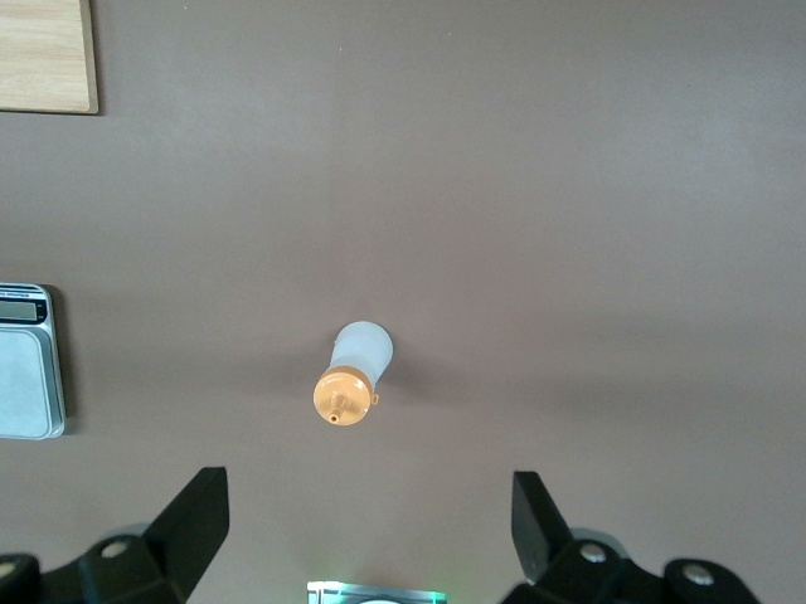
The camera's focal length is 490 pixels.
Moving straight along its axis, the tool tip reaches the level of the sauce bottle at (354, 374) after 11 inches.
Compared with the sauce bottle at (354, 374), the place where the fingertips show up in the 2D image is lower.
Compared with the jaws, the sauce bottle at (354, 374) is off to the left.
